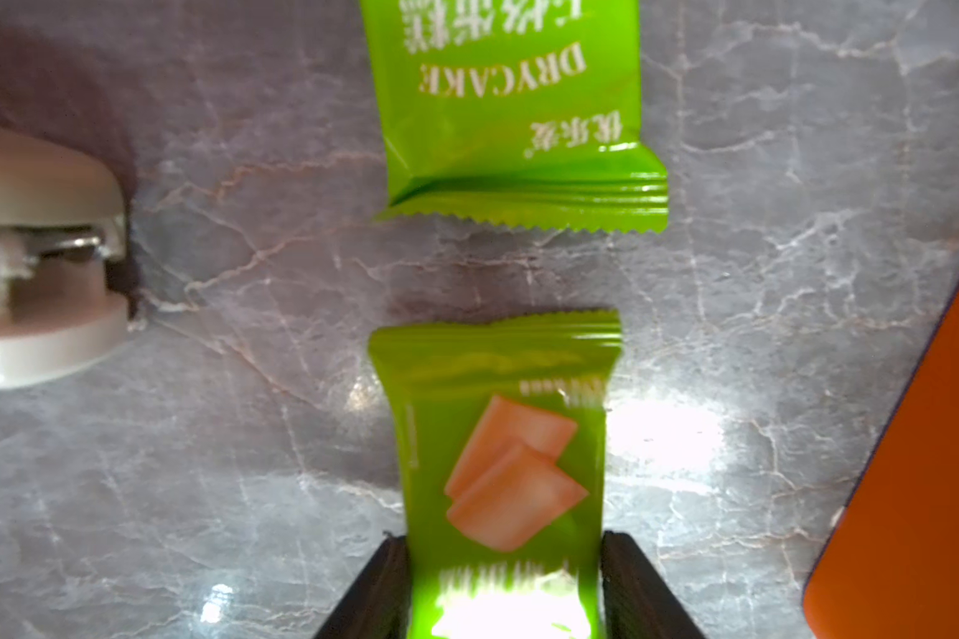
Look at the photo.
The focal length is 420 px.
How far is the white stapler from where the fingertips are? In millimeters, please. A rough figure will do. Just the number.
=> 105
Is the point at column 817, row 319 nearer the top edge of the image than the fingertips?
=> yes
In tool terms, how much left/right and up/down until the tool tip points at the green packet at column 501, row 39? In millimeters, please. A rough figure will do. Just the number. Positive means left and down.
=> +1, -95
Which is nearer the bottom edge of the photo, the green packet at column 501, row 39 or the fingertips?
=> the fingertips
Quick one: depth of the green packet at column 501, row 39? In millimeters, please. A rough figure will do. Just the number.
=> 66
